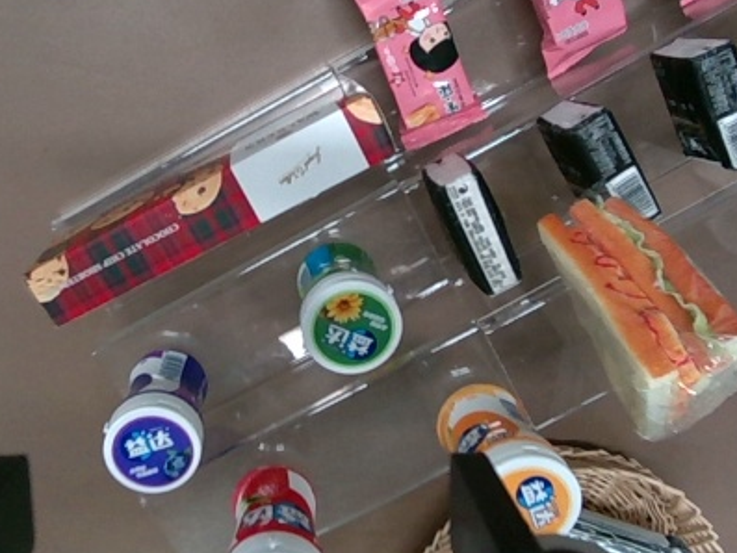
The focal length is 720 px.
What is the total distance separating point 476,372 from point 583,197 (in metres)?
0.179

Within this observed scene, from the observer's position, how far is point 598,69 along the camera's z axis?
479 mm

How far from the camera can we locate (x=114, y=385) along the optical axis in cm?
56.0

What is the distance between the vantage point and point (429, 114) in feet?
1.529

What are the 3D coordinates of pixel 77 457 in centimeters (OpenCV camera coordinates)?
(-23.9, 14.9, 57.8)

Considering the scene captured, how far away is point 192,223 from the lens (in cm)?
42.0

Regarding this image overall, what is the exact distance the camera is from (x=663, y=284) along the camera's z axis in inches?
13.85

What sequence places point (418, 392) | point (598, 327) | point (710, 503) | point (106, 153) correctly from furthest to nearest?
point (710, 503), point (418, 392), point (106, 153), point (598, 327)

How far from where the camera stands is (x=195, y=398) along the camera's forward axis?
433 millimetres

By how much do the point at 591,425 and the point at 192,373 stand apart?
1.137ft

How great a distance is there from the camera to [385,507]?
0.628 metres

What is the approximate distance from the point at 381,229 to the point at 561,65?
0.166m

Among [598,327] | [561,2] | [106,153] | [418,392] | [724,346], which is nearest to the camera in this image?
[724,346]

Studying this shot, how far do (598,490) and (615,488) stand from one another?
13 millimetres

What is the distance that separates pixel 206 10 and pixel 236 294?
0.673 feet

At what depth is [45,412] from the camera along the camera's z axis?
562 millimetres

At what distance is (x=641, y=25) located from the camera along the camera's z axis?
1.679ft

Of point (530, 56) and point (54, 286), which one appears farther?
point (530, 56)

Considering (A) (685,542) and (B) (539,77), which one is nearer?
(B) (539,77)

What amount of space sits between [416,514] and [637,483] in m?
0.178

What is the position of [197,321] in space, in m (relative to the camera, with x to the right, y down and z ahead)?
(-0.123, 0.032, 0.507)

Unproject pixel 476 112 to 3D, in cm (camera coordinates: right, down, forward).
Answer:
(7.2, -11.1, 48.4)

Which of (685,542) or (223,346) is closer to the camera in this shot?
(223,346)
